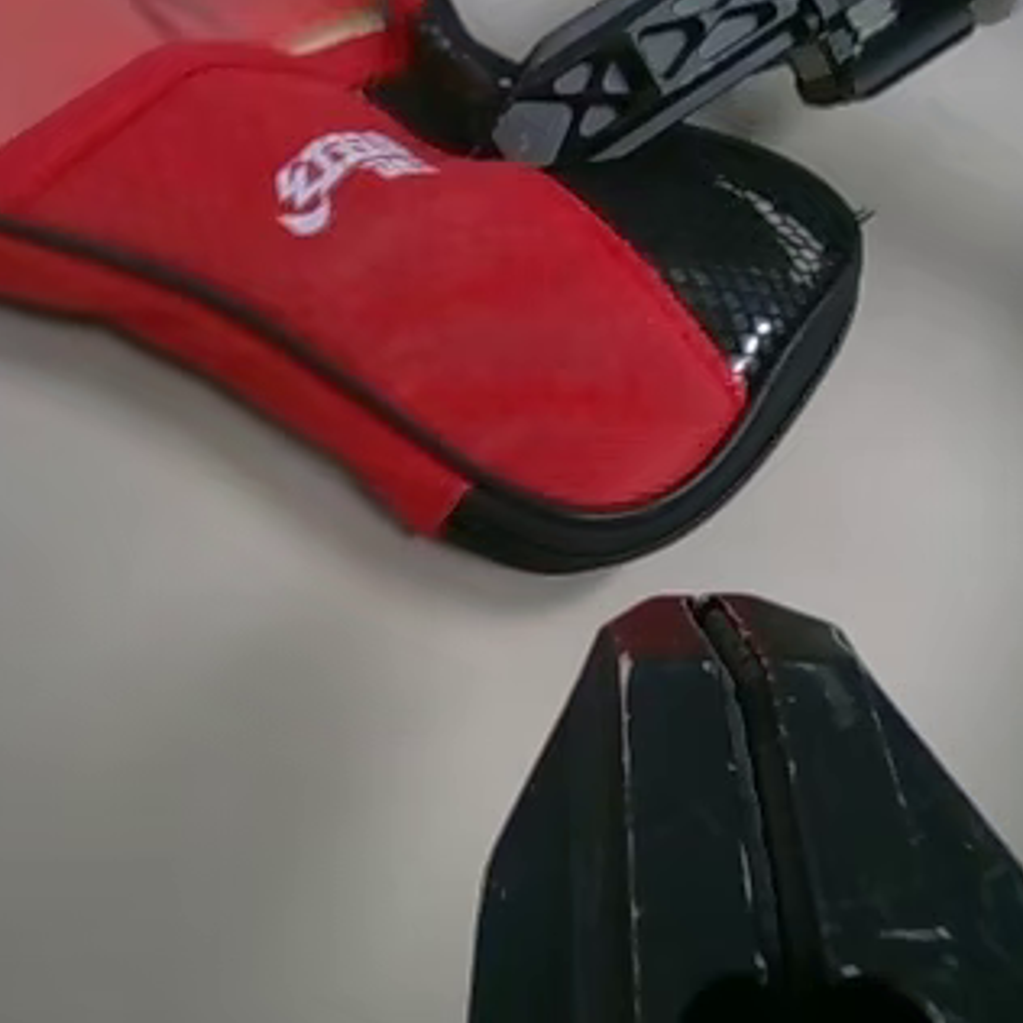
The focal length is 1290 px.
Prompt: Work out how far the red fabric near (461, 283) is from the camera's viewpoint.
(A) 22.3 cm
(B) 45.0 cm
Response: (A) 22.3 cm

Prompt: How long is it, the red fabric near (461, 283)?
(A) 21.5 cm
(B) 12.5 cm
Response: (B) 12.5 cm

